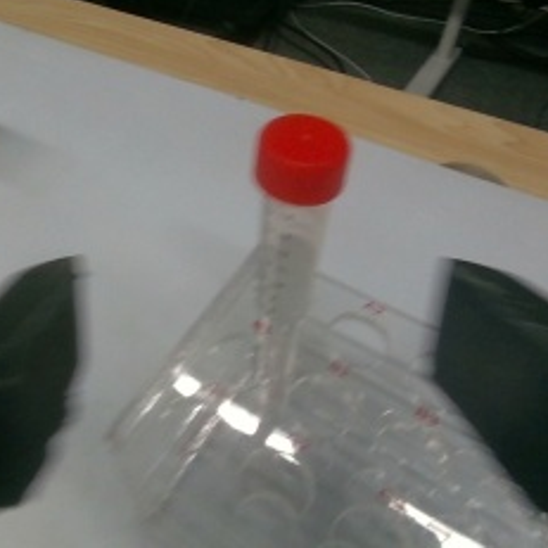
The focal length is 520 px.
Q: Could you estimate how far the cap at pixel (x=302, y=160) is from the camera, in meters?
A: 0.109 meters
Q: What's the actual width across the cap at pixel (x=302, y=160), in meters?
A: 0.019 meters
